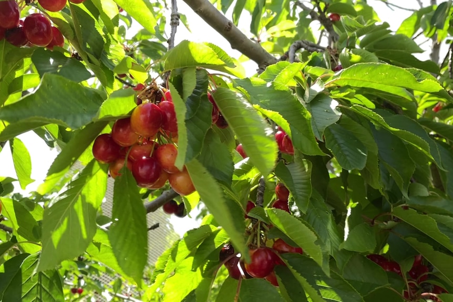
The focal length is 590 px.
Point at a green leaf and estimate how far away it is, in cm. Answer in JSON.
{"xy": [129, 226], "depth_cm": 39.1}
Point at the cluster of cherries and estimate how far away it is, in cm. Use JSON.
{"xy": [260, 253], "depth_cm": 44.9}
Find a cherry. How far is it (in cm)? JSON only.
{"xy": [146, 119], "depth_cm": 37.7}
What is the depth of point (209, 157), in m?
0.404
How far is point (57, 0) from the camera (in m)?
0.455
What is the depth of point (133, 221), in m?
0.393
